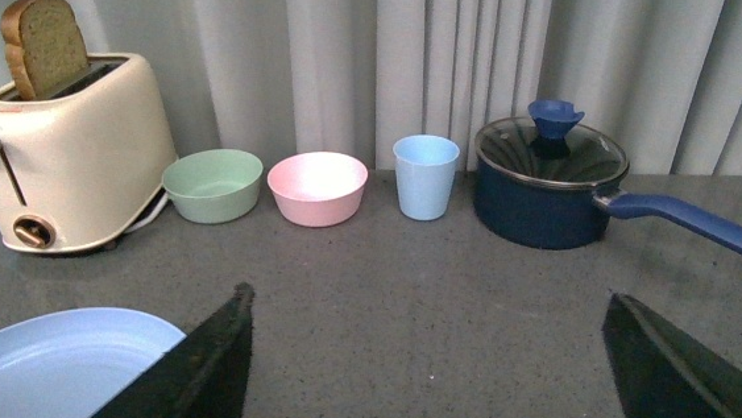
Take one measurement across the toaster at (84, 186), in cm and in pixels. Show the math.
True span ≈ 15.6 cm
Endpoints: (52, 96), (105, 244)
Span in the image = √((105 - 52)² + (244 - 96)²) = 157 px
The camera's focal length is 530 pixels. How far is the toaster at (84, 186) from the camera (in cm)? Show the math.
Distance from the camera = focal length · true span / span in the image = 530 · 15.6 / 157 = 52.7 cm
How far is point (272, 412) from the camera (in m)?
0.389
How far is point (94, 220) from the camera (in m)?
0.532
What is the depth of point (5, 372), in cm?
40.1
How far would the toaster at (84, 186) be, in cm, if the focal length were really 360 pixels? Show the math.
Distance from the camera = focal length · true span / span in the image = 360 · 15.6 / 157 = 35.8 cm
